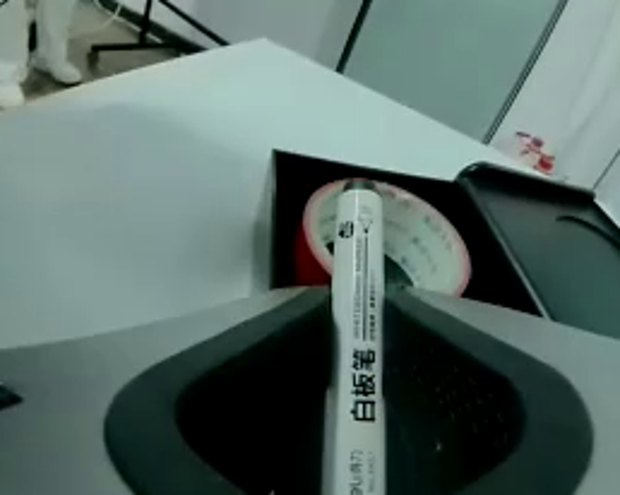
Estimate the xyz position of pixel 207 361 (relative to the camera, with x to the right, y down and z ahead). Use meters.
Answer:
(-0.021, 0.024, 0.080)

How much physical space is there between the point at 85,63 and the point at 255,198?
1.883 meters

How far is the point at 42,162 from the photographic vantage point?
221mm

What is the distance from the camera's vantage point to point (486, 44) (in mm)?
1207

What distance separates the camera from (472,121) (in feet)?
4.689

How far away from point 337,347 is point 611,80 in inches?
64.84

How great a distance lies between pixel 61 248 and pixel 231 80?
27.8cm

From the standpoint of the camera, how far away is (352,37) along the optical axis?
981 mm

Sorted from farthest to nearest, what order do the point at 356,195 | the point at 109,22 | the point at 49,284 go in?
the point at 109,22
the point at 49,284
the point at 356,195

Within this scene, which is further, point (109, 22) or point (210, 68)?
point (109, 22)

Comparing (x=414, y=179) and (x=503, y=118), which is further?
(x=503, y=118)

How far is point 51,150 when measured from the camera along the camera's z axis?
0.753 feet

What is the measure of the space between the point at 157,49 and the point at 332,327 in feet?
7.445

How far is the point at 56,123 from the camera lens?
245 millimetres

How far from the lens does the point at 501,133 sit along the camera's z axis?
140.3cm

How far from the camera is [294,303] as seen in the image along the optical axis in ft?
0.371

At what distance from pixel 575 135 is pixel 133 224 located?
164.9cm

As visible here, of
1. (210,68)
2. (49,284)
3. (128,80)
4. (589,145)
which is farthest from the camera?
(589,145)

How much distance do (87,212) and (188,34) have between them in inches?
80.88

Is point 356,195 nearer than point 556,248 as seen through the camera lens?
Yes

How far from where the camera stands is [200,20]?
164.9 cm

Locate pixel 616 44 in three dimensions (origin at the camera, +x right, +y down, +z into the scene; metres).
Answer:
(1.219, -0.696, 0.966)

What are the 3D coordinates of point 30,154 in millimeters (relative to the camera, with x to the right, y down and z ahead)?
(-194, -47, 219)
